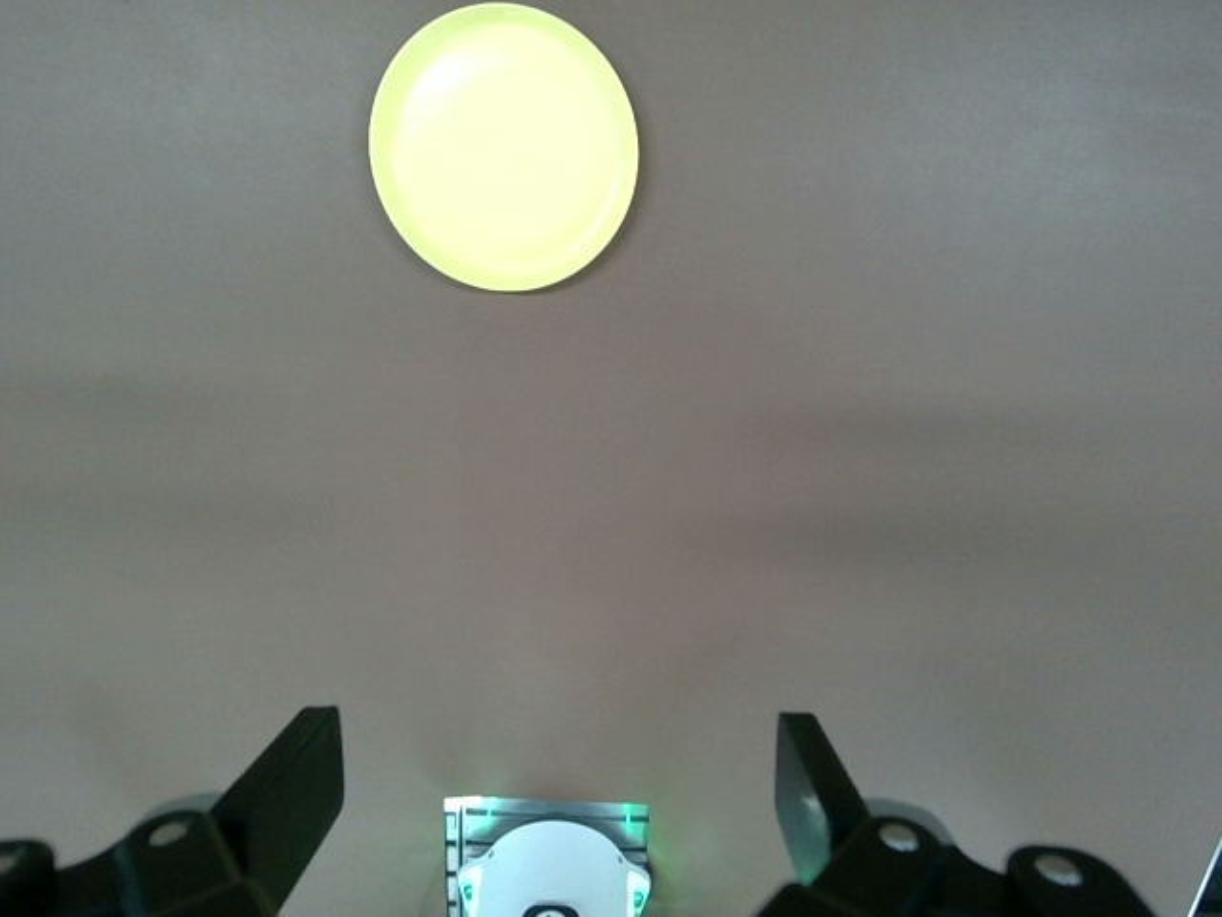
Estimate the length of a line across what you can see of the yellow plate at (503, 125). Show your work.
True size ≈ 18.2 cm
Edges: (371, 146), (636, 146)
Size in the image = 636 − 371 = 265 px
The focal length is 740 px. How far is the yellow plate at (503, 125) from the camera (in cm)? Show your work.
Depth = focal length × true size / size in the image = 740 × 18.2 / 265 = 50.8 cm
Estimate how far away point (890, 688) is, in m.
0.664
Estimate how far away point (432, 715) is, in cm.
66.9
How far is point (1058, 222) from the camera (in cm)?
53.8
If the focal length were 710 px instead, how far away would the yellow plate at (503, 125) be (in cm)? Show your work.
Depth = focal length × true size / size in the image = 710 × 18.2 / 265 = 48.8 cm
